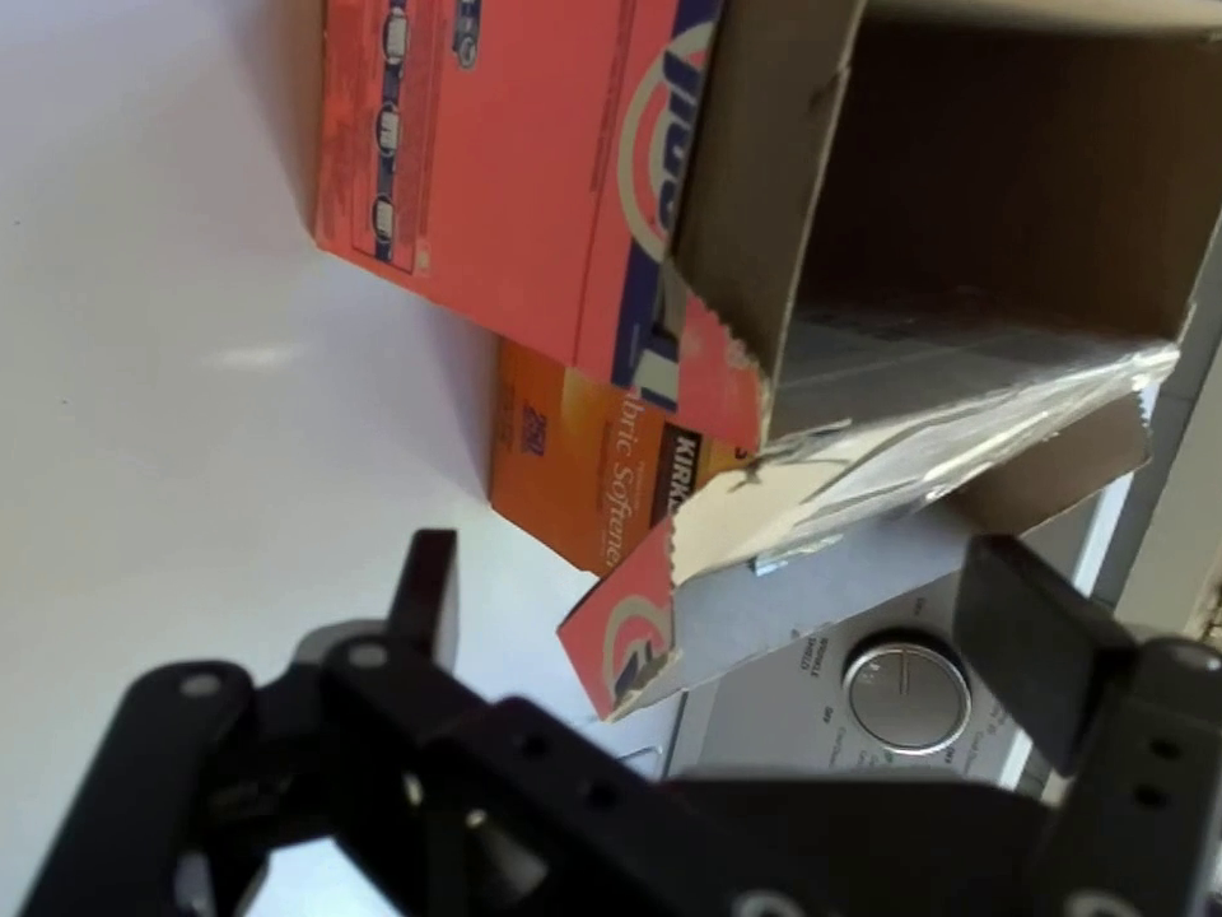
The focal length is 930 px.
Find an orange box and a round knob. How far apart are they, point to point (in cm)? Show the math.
Orange box: pixel (491, 192), depth ≈ 26.3 cm
Round knob: pixel (908, 698), depth ≈ 50.9 cm
Offset across the image ≈ 29.8 cm
Depth offset = 50.9 - 26.3 = 24.6 cm
Total distance = √(offset across the image² + depth offset²) = √(29.8² + 24.6²) = 38.6 cm
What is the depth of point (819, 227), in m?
0.39
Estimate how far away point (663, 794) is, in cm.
8.5
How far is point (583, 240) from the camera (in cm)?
23.5
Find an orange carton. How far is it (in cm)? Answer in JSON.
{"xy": [560, 460], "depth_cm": 39.0}
